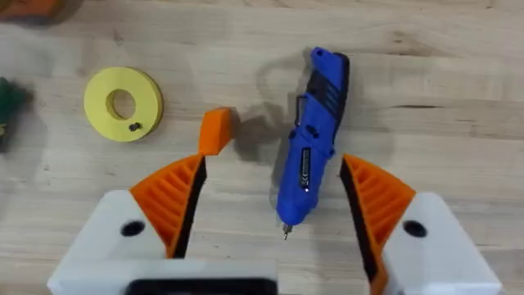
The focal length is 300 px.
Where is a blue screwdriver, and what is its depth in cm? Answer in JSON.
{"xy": [315, 147], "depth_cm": 33.2}
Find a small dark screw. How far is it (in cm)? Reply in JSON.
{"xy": [133, 127], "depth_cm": 35.4}
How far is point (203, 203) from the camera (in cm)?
39.2
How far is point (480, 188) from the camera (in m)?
0.379
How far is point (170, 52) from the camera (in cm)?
35.7
